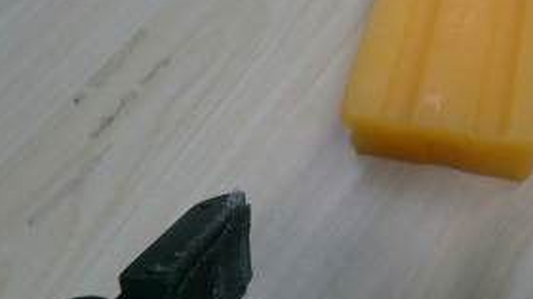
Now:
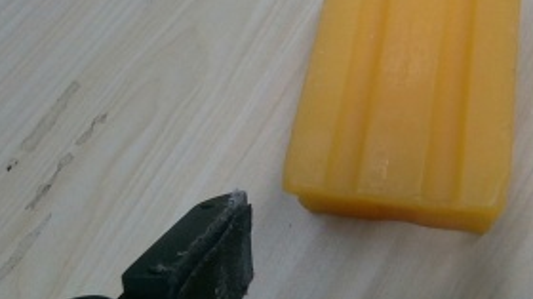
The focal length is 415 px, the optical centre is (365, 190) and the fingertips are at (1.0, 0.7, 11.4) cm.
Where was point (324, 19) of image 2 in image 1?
out of view
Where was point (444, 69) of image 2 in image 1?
[498, 22]
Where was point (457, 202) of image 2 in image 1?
[506, 136]
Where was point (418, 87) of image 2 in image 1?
[473, 36]
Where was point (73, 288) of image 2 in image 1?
[127, 210]
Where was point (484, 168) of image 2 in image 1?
out of view
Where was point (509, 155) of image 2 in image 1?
out of view
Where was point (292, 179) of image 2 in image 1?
[350, 109]
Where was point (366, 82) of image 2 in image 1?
[424, 31]
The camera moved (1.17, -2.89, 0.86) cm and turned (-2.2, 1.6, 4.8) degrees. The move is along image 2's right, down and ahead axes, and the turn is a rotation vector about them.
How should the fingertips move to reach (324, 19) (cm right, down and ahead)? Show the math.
Match in image 1: out of view, so can't triangulate
Depth by eye: about 14.7 cm
Right of the camera = (x - centre x) * depth / focal length = (324 - 365) * 14.7 / 415 = -1.5 cm
Down from the camera = (y - centre y) * depth / focal length = (19 - 190) * 14.7 / 415 = -6.1 cm
Offset = (right, down, depth) - fingertips = (-1.5, -6.1, 14.7) - (1.0, 0.7, 11.4) = (-2.5, -6.8, 3.3) cm
If I closed now, would that point be between the fingertips? no
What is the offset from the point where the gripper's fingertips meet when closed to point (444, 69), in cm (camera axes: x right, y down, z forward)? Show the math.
Match in image 1: (498, 22)
Lens distortion: small
Without the rotation = (498, 22) rotated by (2.2, -1.6, -4.8) degrees = (472, -6)
Shift in y = -6 - 69 = -75 px
Pixels from centre = -6 - 190 = -196 px
Depth = (focal length * move down - pixels from centre * move ahead) / shift = (415 * (-2.89) - (-196) * 0.86) / (-75) = (-1199.35 - (-168.56)) / (-75) = -1030.79 / (-75) = 13.7 cm
Right of the camera = (x - centre x) * depth / focal length = (444 - 365) * 13.7 / 415 = 2.6 cm
Down from the camera = (y - centre y) * depth / focal length = (69 - 190) * 13.7 / 415 = -4.0 cm
Offset = (right, down, depth) - fingertips = (2.6, -4.0, 13.7) - (1.0, 0.7, 11.4) = (1.6, -4.7, 2.3) cm
If I closed now, would that point be between the fingertips? no
